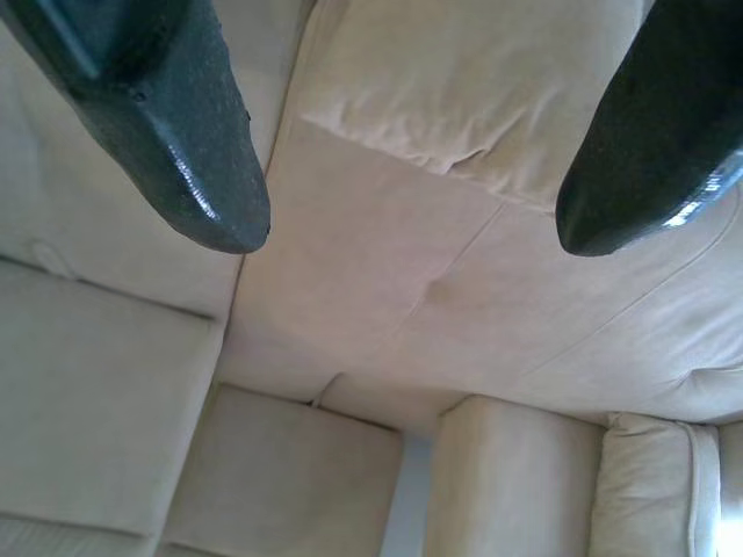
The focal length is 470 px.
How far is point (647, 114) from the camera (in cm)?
7.2
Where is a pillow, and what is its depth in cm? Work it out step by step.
Position in the image: (656, 505)
Endpoints: (597, 484), (718, 495)
Size in pixels = √((718 - 597)² + (495 - 484)²) = 121 px
True size ≈ 23.0 cm
Distance = focal length · true size / size in pixels = 470 · 23.0 / 121 = 89.3 cm
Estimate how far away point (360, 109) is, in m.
0.373
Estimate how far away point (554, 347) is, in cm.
82.1
